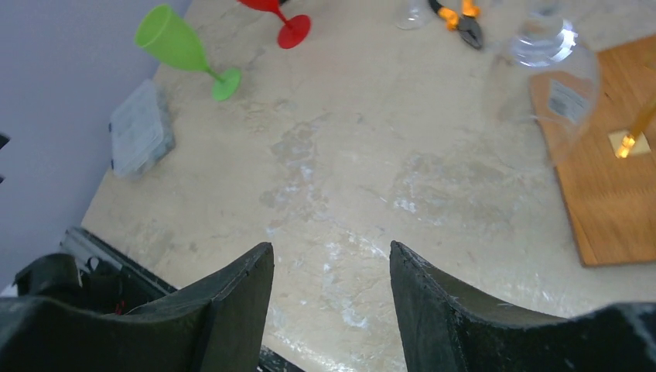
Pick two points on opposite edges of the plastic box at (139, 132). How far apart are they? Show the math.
Physical size ≈ 16.1 cm
Edge pixels: (111, 160), (166, 107)
Size in the image = √((166 − 111)² + (160 − 107)²) = 76 px
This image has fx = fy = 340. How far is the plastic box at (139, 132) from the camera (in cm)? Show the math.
Distance = focal length × physical size / size in the image = 340 × 16.1 / 76 = 72.0 cm
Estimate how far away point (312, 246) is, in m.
0.450
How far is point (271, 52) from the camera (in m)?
0.633
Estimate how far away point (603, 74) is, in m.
0.329
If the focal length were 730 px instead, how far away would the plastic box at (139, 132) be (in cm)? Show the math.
Distance = focal length × physical size / size in the image = 730 × 16.1 / 76 = 154.6 cm
